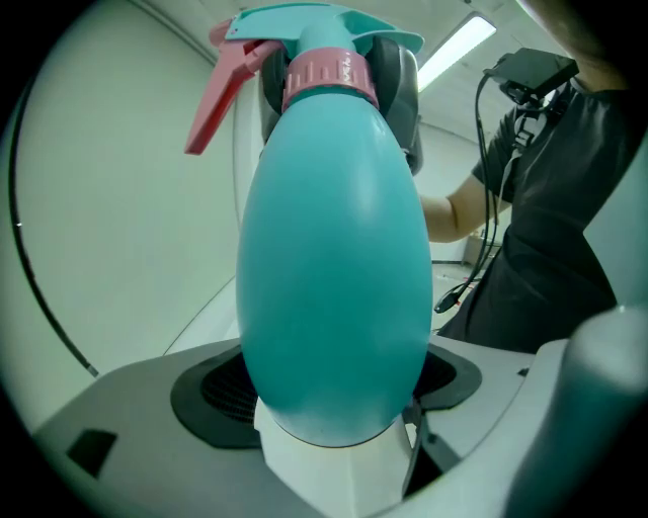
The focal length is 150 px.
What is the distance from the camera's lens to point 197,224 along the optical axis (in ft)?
3.329

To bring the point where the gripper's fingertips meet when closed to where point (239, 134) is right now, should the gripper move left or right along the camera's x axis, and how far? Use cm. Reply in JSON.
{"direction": "left", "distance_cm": 99.2}

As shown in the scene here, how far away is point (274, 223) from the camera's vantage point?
79 mm

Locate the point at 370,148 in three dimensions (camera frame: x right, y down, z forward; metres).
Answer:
(0.025, -0.067, 0.079)

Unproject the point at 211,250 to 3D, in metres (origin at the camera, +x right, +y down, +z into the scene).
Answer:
(-1.067, -0.084, 1.199)

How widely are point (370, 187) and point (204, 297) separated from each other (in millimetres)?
1554

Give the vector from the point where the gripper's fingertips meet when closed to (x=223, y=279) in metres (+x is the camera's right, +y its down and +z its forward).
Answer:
(-1.082, 0.154, 1.276)

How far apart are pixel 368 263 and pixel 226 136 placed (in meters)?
1.965

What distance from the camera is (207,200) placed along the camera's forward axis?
3.571 feet

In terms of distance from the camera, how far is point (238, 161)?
140.9 cm

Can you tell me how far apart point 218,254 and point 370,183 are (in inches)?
64.71

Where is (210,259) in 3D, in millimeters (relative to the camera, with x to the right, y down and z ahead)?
(-1070, -1, 1190)

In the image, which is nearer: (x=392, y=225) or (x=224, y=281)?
(x=392, y=225)

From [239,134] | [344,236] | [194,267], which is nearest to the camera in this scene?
[344,236]

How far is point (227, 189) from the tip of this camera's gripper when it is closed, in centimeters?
180.4

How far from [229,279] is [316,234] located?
1.792 metres

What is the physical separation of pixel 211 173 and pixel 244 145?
0.575m

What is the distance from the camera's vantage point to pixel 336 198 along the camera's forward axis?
74 mm

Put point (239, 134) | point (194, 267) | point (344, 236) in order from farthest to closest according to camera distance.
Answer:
point (239, 134) > point (194, 267) > point (344, 236)

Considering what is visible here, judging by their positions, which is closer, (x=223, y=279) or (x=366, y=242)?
(x=366, y=242)

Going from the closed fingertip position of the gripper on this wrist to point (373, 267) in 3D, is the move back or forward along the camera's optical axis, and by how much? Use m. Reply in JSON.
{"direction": "back", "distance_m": 0.037}

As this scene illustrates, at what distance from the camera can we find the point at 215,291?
4.149 ft

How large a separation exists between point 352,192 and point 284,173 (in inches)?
1.64

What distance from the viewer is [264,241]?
0.265 ft

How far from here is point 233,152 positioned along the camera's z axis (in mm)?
1330

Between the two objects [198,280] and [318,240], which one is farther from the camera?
[198,280]

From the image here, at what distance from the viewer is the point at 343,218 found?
7.3 cm
